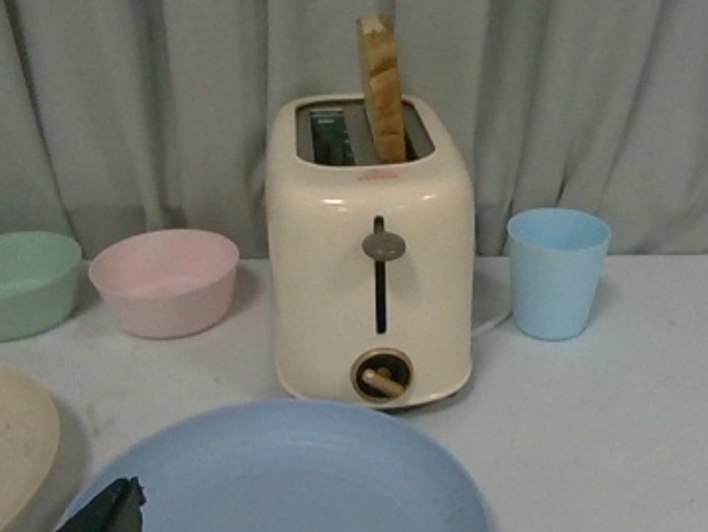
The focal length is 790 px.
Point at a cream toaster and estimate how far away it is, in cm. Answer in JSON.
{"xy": [372, 238], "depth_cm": 45.4}
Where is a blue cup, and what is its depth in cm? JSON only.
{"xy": [538, 252], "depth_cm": 58.1}
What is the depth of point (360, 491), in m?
0.467
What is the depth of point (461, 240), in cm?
48.5
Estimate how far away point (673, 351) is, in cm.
60.3
